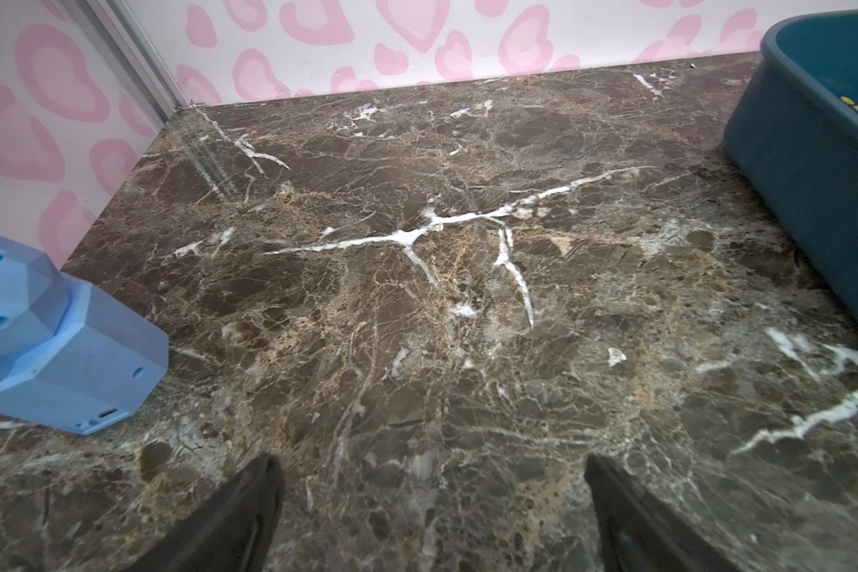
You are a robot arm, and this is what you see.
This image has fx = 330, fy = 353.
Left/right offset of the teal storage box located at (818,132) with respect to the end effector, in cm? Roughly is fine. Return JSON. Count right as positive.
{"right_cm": 21}
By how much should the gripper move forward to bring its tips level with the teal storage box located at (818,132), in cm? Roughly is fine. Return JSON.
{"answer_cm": 13}
